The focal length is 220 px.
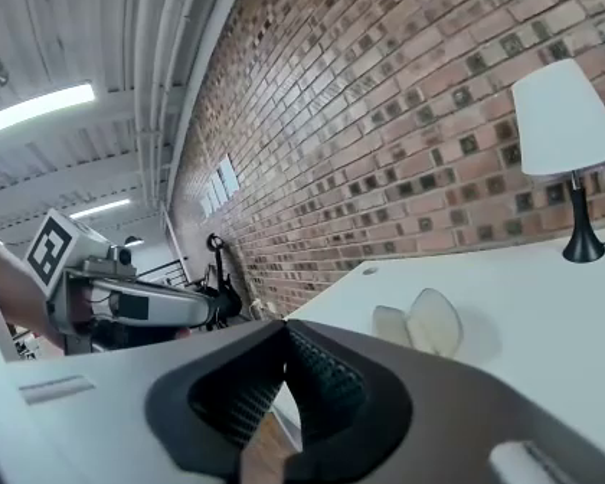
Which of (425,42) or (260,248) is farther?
(260,248)

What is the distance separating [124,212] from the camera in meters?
3.686

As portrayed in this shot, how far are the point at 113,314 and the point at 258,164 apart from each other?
1216mm

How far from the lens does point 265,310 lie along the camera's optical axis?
196.9cm

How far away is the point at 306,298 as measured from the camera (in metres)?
1.351

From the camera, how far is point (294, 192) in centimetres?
108.2

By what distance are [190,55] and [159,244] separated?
11.901 ft

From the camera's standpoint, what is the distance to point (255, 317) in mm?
2199

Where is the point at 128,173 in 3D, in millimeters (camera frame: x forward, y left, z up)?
(3172, 3191, 1193)

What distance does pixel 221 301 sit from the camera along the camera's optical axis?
6.475ft

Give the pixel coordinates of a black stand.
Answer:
[582, 229]

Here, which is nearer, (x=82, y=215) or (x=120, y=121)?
(x=120, y=121)

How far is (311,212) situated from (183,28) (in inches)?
64.53

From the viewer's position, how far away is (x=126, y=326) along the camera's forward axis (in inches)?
6.52

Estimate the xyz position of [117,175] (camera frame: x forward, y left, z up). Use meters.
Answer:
(3.019, 3.330, 1.132)

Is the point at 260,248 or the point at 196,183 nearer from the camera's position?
the point at 260,248

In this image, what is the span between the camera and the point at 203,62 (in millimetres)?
1338

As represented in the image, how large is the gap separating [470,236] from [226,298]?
1966 mm
